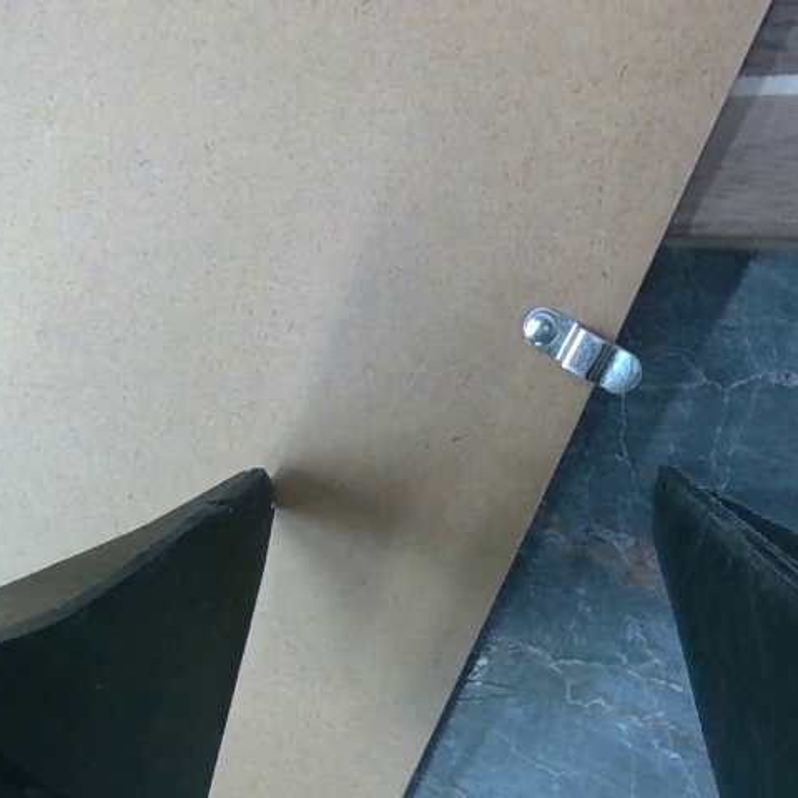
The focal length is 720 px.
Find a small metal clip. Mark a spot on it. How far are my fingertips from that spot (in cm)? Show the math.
Where the fingertips would meet: at (459, 484), depth ~ 14.9 cm
Small metal clip: at (584, 353), depth ~ 12.4 cm
Ahead = object depth - fingertip depth = 12.4 - 14.9 = -2.5 cm
Right of the fingertips ~ 2.2 cm
Down from the fingertips ~ -2.5 cm
Straight-line distance = sqrt(ahead**2 + right**2 + down**2) = sqrt((-2.5)**2 + 2.2**2 + (-2.5)**2) = 4.2 cm
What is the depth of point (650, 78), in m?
0.118
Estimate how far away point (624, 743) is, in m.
0.162
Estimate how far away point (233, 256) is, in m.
0.149
